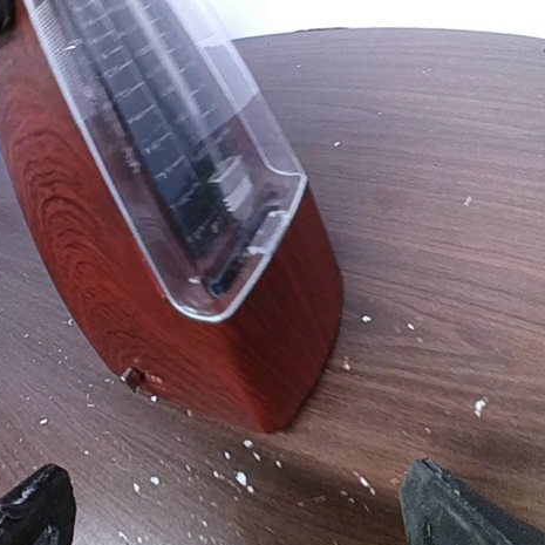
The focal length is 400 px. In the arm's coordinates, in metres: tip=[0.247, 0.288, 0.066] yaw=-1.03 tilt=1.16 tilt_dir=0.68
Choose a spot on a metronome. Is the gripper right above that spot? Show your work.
Metronome: at (203, 317)
Going straight down, the gripper lands at: (287, 517)
Error right in the image: about -0.005 m
Error up in the image: about 0.051 m
Image right, in the arm's axes = (cos(yaw), sin(yaw)) = (cos(-1.03), sin(-1.03)) = (0.515, -0.857)
Image up, in the arm's axes = (-sin(yaw), cos(yaw)) = (0.857, 0.515)
Move = error right * image right + error up * image up = -0.005 * (0.515, -0.857) + 0.051 * (0.857, 0.515) = (0.041, 0.031) m
Goal = tip + move = (0.247, 0.288) + (0.041, 0.031) = (0.288, 0.319) m
Distance to move = sqrt(0.041^2 + 0.031^2) = 0.051 m
Lined up (within 0.02 m)? 0.051 >= 0.02, so no
